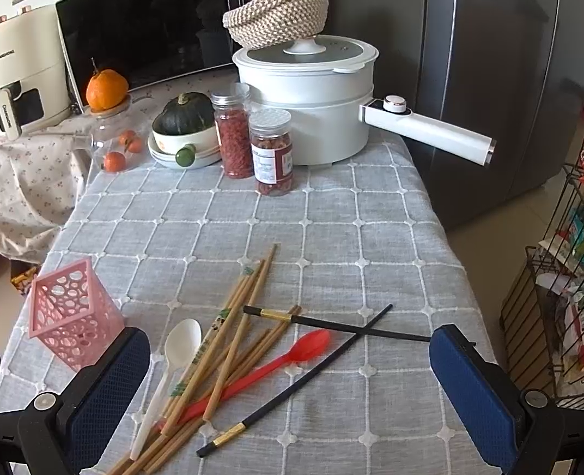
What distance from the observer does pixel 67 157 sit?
596mm

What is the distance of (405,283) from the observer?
37.3 cm

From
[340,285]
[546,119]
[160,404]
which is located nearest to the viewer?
[160,404]

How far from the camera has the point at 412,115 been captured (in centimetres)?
45.0

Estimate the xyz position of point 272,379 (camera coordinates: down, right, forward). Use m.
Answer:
(0.136, -0.019, 0.302)

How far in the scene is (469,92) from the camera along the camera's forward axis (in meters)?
0.529

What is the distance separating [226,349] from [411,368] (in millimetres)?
185

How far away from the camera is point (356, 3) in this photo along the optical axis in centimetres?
61.2

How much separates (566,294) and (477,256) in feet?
1.374

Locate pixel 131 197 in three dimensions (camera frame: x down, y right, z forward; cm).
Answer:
(-6.6, -27.0, 51.8)

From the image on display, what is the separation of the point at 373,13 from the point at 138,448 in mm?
808

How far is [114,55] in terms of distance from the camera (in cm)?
52.2

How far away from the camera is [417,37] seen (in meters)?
0.509

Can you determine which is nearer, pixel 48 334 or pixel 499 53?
pixel 48 334

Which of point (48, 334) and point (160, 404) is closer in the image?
point (48, 334)

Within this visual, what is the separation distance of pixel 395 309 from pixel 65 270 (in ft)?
1.151

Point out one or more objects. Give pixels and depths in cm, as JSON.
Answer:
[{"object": "grey checked tablecloth", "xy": [344, 220], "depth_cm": 45.5}]

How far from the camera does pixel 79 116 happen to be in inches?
23.82
